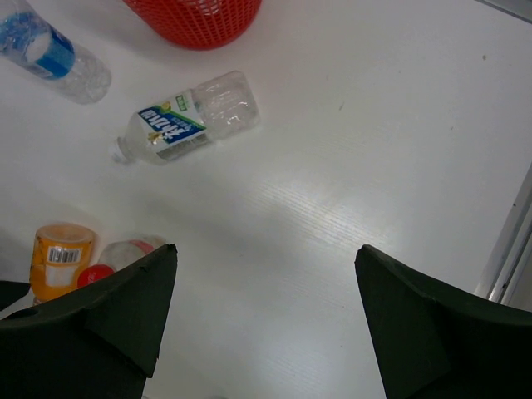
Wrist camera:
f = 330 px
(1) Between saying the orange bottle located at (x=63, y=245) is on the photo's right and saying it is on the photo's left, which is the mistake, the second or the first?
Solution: The first
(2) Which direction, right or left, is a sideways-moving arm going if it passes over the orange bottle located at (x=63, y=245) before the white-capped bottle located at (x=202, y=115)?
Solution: Right
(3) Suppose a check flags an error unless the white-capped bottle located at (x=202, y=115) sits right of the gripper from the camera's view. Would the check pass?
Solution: No
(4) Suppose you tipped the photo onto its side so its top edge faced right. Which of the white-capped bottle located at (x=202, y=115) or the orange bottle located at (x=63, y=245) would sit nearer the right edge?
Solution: The white-capped bottle
